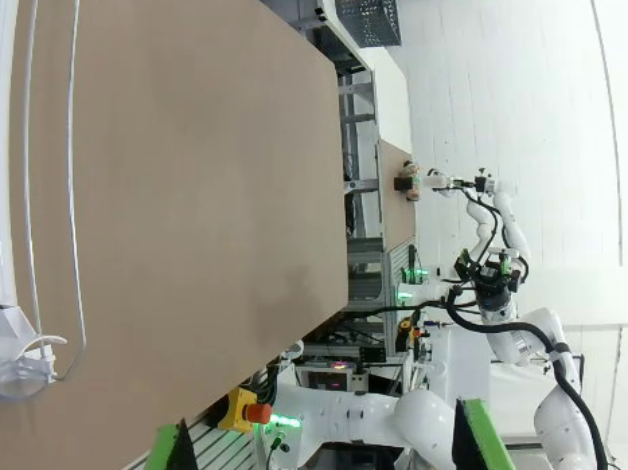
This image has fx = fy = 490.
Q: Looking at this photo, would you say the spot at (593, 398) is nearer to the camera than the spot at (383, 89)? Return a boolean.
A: False
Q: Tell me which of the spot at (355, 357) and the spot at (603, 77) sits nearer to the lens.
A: spot at (355, 357)
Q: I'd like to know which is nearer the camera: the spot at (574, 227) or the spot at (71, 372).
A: spot at (71, 372)
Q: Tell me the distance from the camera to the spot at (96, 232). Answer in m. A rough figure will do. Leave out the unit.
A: 0.4
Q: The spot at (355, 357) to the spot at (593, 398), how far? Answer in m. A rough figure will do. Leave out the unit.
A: 2.6
